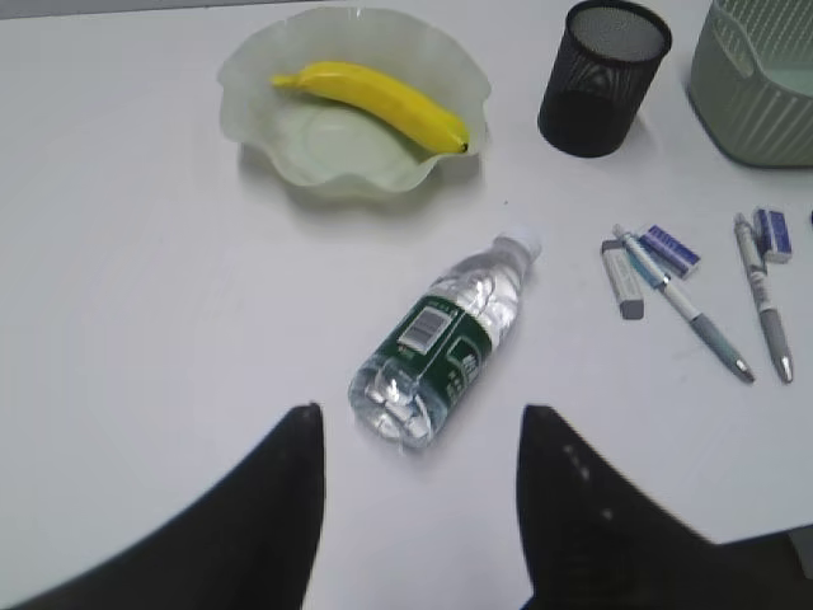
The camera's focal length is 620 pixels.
Which of these two is farther away from the gripper's fingertips: the bottle at (408,386) or the eraser at (614,253)? The eraser.
Can you tell me which way the gripper should slide sideways to avoid the white cap at (517,234)? Left.
To place the bottle at (408,386) at the white cap at (517,234), would a person move it down or up in the picture? Up.
Would the fingertips end up beyond the white cap at (517,234) if the gripper moved forward exactly 22 inches? Answer yes or no. Yes.
